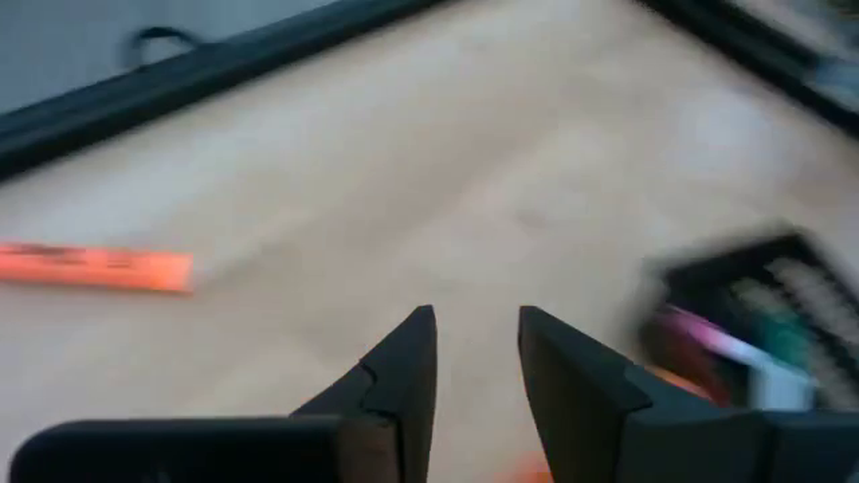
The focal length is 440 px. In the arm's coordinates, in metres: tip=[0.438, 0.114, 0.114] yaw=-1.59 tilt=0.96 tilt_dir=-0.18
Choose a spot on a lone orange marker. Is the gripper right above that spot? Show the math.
Lone orange marker: pixel (93, 267)
Spot straight below the gripper: (399, 422)
Offset right in the image: about -0.155 m
Offset up in the image: about 0.064 m
Image right, in the arm's axes = (cos(yaw), sin(yaw)) = (cos(-1.59), sin(-1.59)) = (-0.019, -1.000)
Image up, in the arm's axes = (-sin(yaw), cos(yaw)) = (1.000, -0.019)
Move = offset right * image right + offset up * image up = -0.155 * (-0.019, -1.000) + 0.064 * (1.000, -0.019) = (0.067, 0.154) m
Target = tip + move = (0.438, 0.114) + (0.067, 0.154) = (0.505, 0.268) m
Length of the move = sqrt(0.067^2 + 0.154^2) = 0.168 m
Lined up (within 0.02 m)? 0.168 >= 0.02, so no
